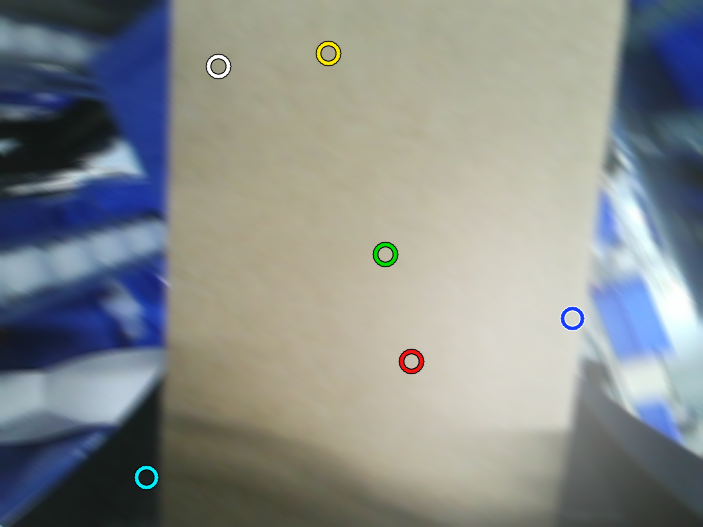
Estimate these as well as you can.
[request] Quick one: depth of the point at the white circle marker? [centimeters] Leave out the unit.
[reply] 9
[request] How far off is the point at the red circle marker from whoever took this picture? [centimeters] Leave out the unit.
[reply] 9
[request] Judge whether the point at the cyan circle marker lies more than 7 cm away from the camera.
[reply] Yep.
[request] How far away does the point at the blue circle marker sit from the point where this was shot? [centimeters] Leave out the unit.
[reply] 8
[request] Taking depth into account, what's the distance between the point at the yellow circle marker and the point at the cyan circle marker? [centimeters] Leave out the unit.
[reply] 7
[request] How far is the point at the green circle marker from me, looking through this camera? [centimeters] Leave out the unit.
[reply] 8
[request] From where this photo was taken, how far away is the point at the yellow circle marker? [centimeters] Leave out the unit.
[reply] 8
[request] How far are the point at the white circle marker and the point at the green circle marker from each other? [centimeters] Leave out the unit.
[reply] 4
